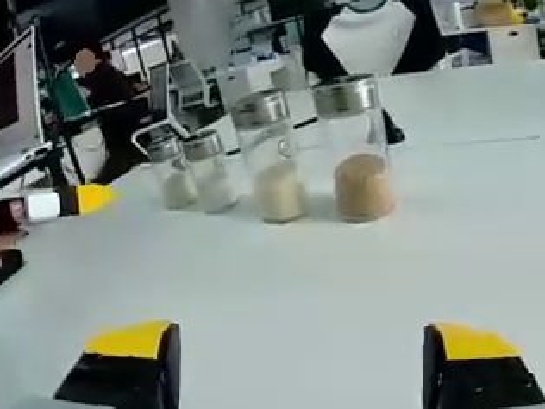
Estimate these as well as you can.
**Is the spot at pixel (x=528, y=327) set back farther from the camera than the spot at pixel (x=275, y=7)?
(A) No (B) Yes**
(A)

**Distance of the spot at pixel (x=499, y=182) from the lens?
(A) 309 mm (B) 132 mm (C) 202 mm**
(A)

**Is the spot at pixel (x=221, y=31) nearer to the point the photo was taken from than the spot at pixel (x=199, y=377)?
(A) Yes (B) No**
(B)

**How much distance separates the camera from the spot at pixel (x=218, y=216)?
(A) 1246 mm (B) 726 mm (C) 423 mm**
(C)

